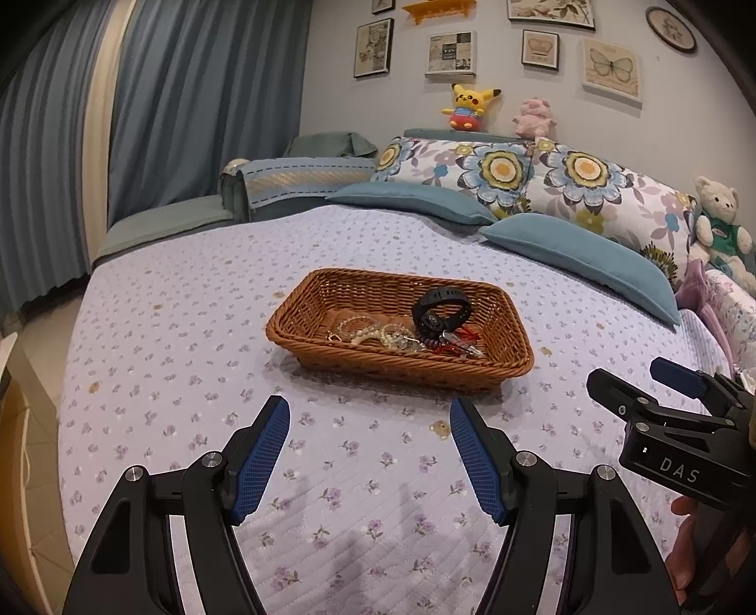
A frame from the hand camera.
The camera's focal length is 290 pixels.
Question: If a lid made to fit the black watch were put over the brown wicker basket at pixel (329, 295), would it be too small?
Answer: yes

Question: Suppose a radar at the camera lens pinged once. Would the echo off the toy bear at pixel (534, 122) arrive before the echo off the black watch?
Answer: no

Question: Turning the image 90 degrees counterclockwise, in which half would the toy bear land, top or bottom?
Answer: top

Question: Would a positive result for the width of the brown wicker basket at pixel (329, 295) minus the width of the black watch indicate a calculation mistake?
Answer: no

